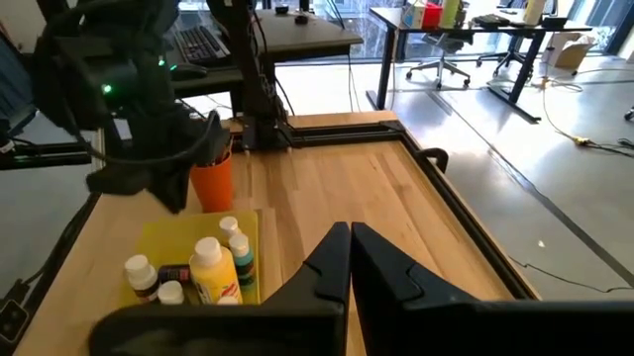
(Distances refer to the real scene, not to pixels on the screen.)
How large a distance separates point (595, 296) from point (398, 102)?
2.18 metres

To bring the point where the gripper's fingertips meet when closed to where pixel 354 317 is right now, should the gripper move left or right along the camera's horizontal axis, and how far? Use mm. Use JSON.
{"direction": "right", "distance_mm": 35}

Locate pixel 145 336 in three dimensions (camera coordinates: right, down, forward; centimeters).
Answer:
(-2.0, 1.8, 3.5)

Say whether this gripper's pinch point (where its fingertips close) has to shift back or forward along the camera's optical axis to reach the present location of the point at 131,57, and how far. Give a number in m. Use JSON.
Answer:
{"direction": "forward", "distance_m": 0.200}

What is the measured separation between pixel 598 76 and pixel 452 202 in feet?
14.97

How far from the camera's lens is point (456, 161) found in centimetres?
235.3

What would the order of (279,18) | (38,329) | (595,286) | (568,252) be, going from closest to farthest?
1. (38,329)
2. (279,18)
3. (595,286)
4. (568,252)

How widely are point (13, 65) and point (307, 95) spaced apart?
8.062 feet

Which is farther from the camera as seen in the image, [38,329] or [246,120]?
[246,120]

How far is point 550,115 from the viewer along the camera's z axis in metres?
2.97

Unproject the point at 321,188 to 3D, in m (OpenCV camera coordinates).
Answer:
(-0.004, 0.024, 0.717)

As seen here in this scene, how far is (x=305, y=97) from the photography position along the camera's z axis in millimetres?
3154

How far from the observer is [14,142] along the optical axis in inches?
29.56

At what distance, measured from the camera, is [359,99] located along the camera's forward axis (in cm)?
312.2

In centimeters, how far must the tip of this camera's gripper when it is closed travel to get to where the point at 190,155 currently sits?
31.5

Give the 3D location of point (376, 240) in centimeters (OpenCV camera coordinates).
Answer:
(1.5, 1.7, 8.7)

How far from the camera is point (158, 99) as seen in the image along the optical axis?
1.142ft

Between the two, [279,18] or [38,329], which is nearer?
[38,329]

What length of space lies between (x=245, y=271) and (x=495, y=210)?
73.69 inches

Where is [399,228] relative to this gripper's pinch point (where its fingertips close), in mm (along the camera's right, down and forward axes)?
(138, 81, 515)

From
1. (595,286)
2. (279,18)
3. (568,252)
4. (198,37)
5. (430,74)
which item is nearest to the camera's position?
(198,37)

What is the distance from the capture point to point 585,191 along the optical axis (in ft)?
6.87

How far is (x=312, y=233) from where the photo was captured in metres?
0.61

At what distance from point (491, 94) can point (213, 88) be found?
3214 mm

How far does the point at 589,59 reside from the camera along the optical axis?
4.35 meters

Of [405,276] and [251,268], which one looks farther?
[251,268]

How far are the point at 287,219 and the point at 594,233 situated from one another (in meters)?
1.99
